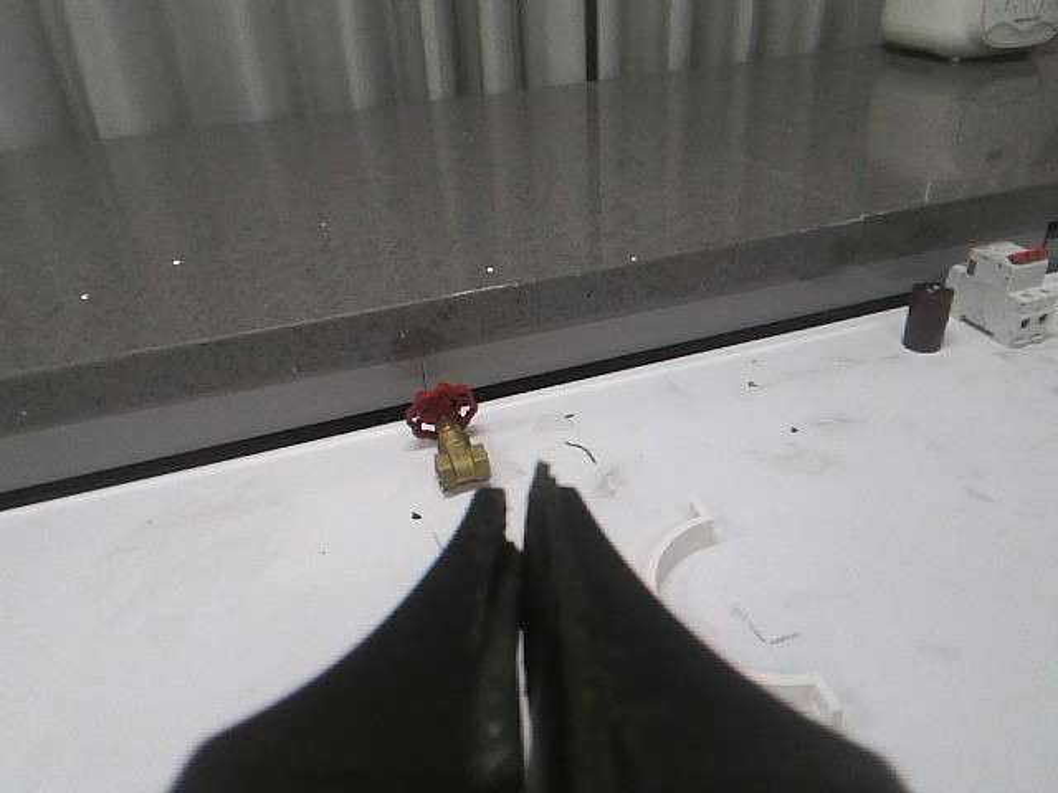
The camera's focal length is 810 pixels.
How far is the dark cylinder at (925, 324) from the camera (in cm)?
66.0
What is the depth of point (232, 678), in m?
0.421
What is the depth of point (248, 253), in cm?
67.3
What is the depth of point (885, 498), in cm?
51.1
